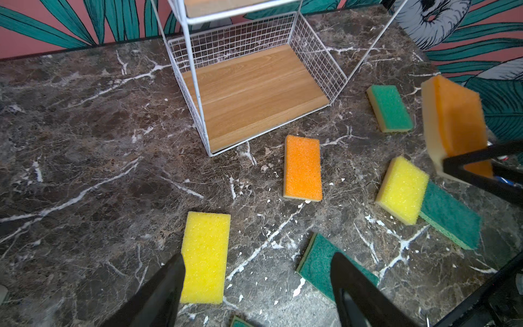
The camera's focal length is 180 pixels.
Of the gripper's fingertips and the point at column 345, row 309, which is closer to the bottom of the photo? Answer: The point at column 345, row 309.
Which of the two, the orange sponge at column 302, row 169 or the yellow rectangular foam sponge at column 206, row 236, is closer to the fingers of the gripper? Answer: The yellow rectangular foam sponge.
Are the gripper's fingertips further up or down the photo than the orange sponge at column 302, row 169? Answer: Down.
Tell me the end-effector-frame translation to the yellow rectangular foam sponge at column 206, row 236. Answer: 7.5 cm to the left, 14.3 cm down and 14.4 cm forward.
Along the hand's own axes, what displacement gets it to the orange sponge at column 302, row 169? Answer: 9.2 cm to the right, 8.7 cm down and 24.1 cm forward.
